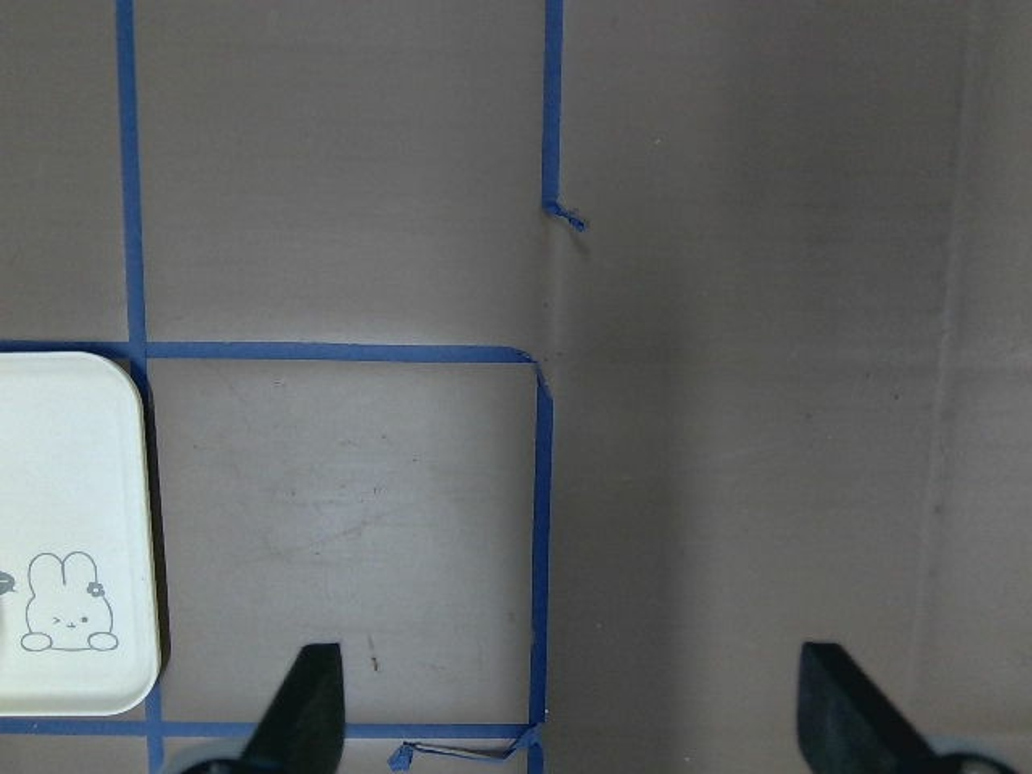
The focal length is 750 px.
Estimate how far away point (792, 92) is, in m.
0.427
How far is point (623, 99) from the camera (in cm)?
42.6
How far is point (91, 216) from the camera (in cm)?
42.8
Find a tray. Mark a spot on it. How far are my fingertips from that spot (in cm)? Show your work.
Where the fingertips would meet: pixel (578, 658), depth: about 16.0 cm
Tray: pixel (74, 484), depth: about 44.6 cm
Ahead = object depth - fingertip depth = 44.6 - 16.0 = 28.6 cm
Right of the fingertips: about -27.8 cm
Down from the fingertips: about -0.1 cm
Distance = sqrt(ahead^2 + right^2 + down^2) = sqrt(28.6^2 + (-27.8)^2 + (-0.1)^2) = 39.9 cm
